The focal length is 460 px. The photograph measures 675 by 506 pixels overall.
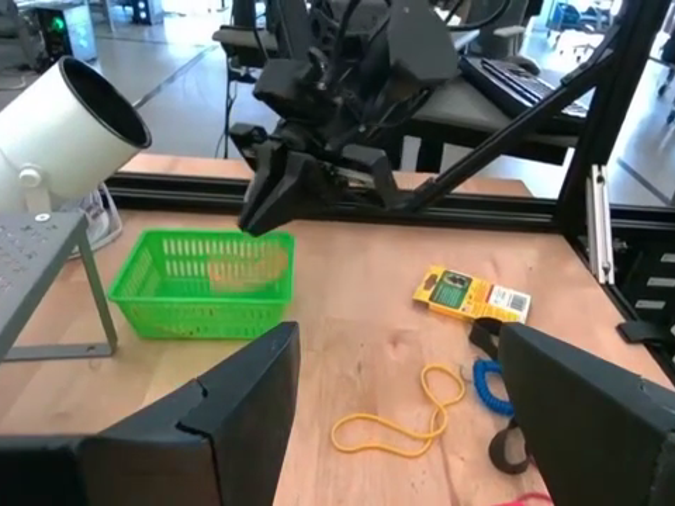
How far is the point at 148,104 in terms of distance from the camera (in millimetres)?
3487

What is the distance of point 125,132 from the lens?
51.1 cm

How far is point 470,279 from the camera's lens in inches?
19.86

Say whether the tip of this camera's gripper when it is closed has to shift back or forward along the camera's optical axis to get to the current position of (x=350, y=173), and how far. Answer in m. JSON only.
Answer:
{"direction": "forward", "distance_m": 0.262}

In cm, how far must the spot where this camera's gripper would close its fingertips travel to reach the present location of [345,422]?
27.5

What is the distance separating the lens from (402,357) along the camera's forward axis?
0.417m

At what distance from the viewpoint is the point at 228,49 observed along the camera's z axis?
0.983 meters

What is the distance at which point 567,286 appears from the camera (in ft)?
1.718

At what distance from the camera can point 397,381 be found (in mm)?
395

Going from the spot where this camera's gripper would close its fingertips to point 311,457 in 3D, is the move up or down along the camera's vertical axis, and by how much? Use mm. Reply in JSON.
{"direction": "down", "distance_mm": 129}

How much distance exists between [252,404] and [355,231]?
532 mm

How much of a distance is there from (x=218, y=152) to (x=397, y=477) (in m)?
2.718

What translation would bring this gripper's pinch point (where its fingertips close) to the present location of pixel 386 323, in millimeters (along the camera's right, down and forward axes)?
(33, 51, 346)

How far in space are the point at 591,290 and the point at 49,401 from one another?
552 millimetres

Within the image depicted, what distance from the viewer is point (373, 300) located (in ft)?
1.594

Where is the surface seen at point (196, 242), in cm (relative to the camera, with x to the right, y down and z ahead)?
(-14.5, -1.1, 47.8)

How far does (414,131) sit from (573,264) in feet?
1.397

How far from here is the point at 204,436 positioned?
2.31 inches

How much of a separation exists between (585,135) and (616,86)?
6.4 cm

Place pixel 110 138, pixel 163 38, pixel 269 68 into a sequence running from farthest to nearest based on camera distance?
pixel 163 38
pixel 110 138
pixel 269 68

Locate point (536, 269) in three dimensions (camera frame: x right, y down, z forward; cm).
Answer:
(24.7, 2.0, 55.2)

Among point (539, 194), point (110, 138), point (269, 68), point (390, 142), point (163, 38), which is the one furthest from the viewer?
point (163, 38)

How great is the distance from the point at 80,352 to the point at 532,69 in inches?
43.96

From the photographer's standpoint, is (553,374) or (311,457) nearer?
(553,374)

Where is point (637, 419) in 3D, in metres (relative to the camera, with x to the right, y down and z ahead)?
(0.041, 0.023, 0.060)

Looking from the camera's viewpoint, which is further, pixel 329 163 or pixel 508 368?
pixel 329 163

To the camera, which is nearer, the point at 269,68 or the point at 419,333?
the point at 269,68
